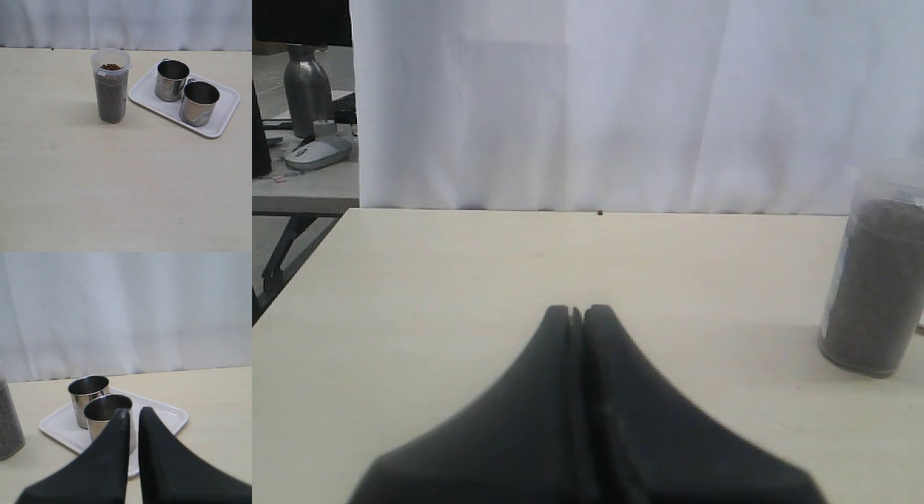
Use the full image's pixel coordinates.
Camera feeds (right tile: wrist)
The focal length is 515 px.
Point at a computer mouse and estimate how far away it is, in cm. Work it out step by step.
Position in the image: (316, 154)
Edge pixels: (286, 164), (351, 143)
Apparent span = sqrt((351 - 286)^2 + (164 - 143)^2) = 68 px
Physical span ≈ 11.6 cm
Distance = focal length * physical span / apparent span = 515 * 11.6 / 68 = 87.9 cm
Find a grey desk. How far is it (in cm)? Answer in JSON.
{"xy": [306, 189], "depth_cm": 74.1}
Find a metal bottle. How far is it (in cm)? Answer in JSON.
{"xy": [308, 80], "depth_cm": 90.4}
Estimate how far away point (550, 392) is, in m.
0.077
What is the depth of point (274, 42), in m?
0.794
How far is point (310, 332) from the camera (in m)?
0.444
